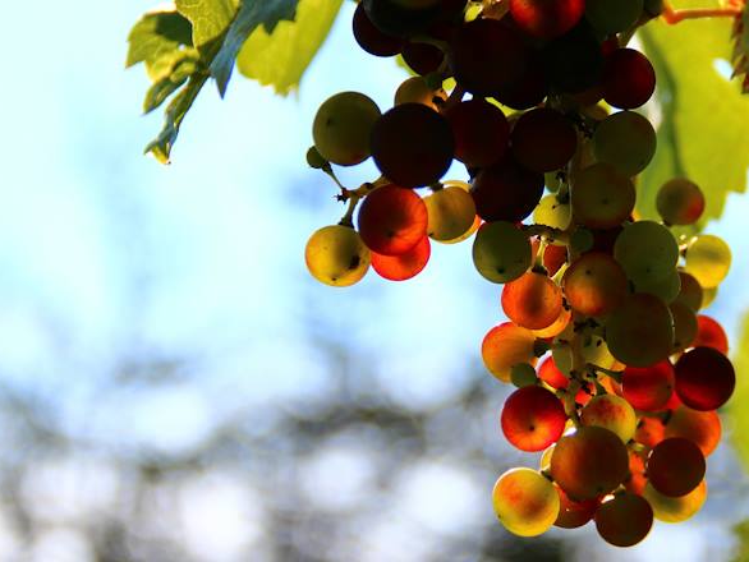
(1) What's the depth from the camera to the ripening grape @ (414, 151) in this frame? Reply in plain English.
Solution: The camera is 27.9 cm from the ripening grape @ (414, 151).
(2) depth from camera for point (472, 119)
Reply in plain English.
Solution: Depth: 28.7 cm.
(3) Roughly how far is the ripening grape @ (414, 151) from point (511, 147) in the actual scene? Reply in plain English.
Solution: Approximately 1.9 cm.
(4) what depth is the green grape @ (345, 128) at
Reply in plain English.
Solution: About 28.9 cm.
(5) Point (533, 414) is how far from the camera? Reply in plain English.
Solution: Close to 30.2 cm.
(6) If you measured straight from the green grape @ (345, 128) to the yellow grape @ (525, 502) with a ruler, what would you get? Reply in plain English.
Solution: About 7.1 cm, straight-line.
